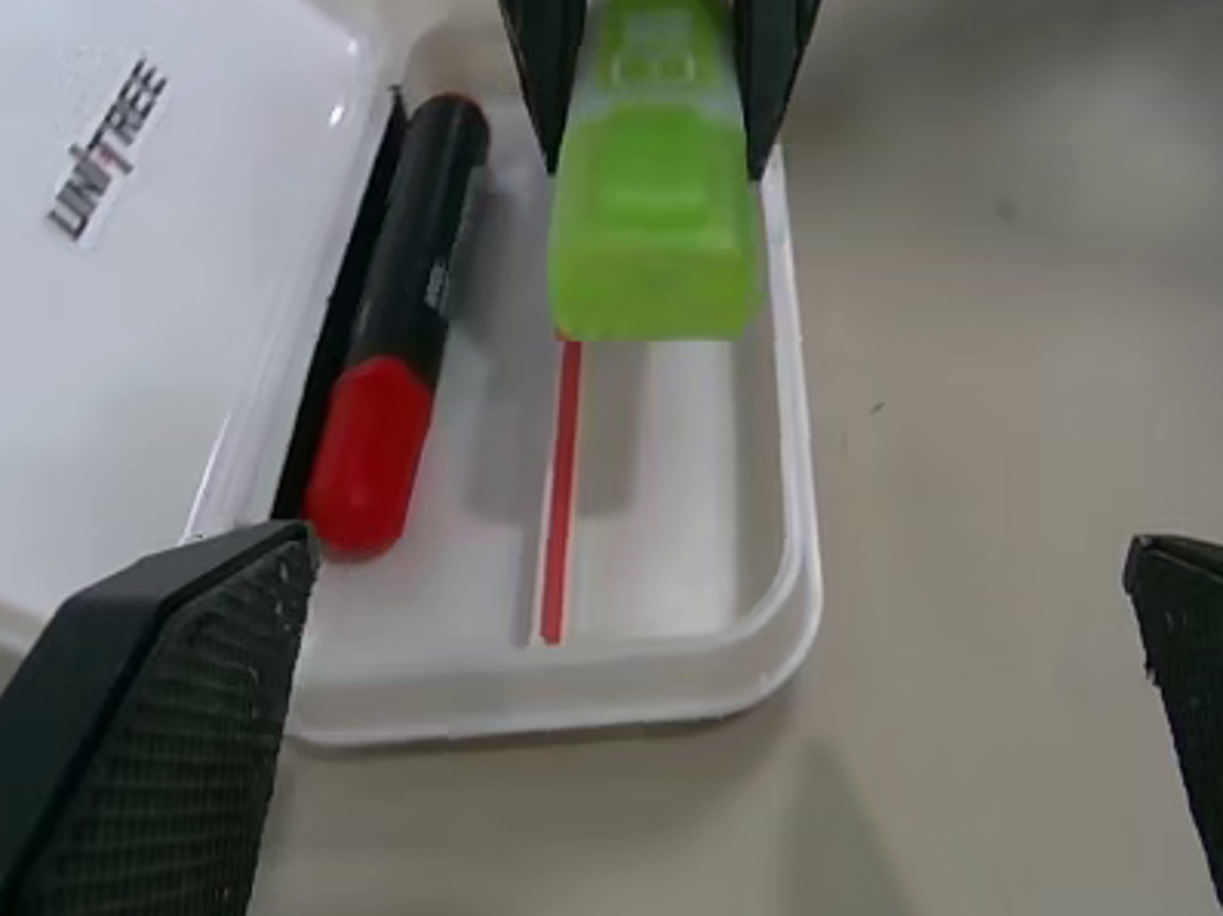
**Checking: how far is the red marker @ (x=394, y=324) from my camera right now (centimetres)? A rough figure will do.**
About 21 centimetres

